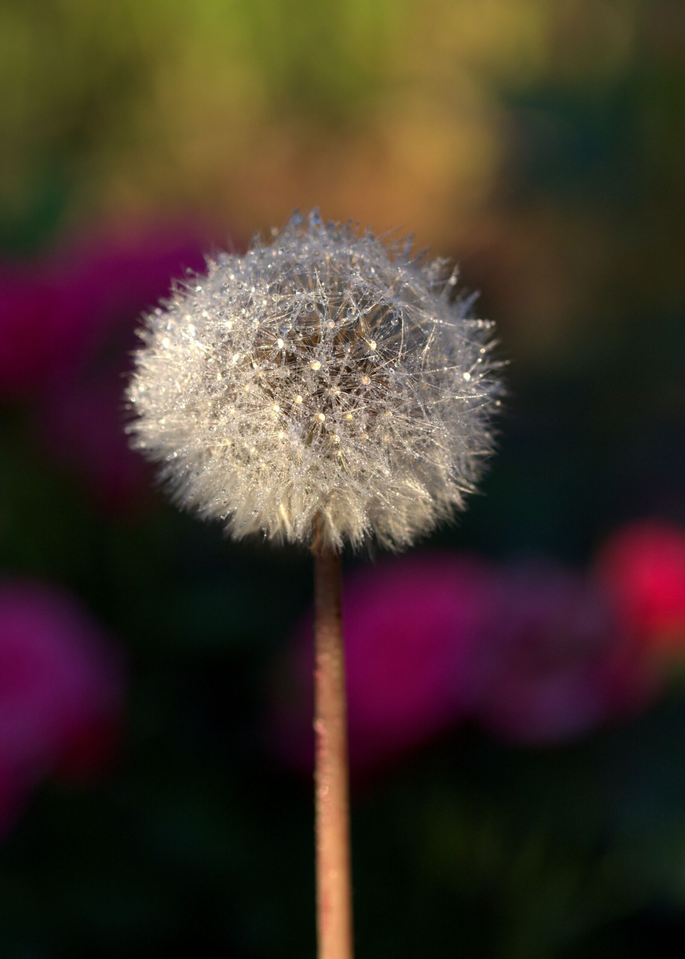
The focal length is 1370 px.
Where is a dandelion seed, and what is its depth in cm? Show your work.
Pixel: (266, 383)
Endpoints: (134, 375), (496, 404)
Apparent size = √((496 - 134)² + (404 - 375)²) = 363 px
Physical size ≈ 4.6 cm
Depth = focal length · physical size / apparent size = 1370 · 4.6 / 363 = 17.4 cm
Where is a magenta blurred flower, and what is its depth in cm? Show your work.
Pixel: (396, 657)
Endpoints: (300, 764), (482, 563)
Apparent size = √((482 - 300)² + (764 - 563)²) = 271 px
Physical size ≈ 6.0 cm
Depth = focal length · physical size / apparent size = 1370 · 6.0 / 271 = 30.3 cm
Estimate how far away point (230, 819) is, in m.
0.309
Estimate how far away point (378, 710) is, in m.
0.294
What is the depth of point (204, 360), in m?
0.173
